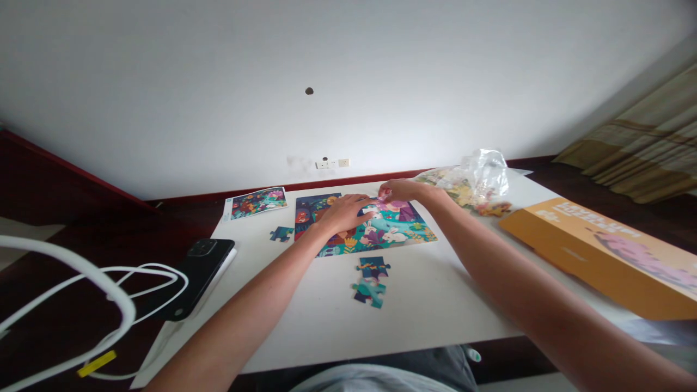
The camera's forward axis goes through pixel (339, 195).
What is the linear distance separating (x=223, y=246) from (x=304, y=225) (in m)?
0.174

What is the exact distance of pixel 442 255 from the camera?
335 mm

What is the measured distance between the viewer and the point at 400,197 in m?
0.372

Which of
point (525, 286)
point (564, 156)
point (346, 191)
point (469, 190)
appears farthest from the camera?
point (564, 156)

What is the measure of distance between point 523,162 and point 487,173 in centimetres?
164.9

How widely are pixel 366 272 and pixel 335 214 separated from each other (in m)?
0.159

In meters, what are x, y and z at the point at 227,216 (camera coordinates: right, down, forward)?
(-0.313, 0.079, 0.471)

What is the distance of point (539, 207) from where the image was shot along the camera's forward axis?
0.338 meters

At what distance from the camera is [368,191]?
1.673ft

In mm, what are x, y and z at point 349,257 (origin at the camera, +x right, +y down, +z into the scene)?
(20, 168, 345)

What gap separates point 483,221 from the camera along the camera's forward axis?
388mm

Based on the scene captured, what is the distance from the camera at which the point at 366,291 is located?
29.4cm

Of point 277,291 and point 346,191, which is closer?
point 277,291

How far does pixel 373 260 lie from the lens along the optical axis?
33.7cm

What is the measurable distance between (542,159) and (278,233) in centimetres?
233.6

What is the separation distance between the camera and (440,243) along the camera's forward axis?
1.160ft

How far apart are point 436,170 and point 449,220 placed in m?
0.294

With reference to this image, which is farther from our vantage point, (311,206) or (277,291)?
(311,206)

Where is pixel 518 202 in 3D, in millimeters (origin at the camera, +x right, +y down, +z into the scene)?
(427, 22, 402)

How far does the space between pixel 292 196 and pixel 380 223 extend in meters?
0.280

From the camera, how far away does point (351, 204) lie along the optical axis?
0.399m

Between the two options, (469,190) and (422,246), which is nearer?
(422,246)

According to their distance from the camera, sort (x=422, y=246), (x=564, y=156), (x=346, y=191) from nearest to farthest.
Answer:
(x=422, y=246)
(x=346, y=191)
(x=564, y=156)
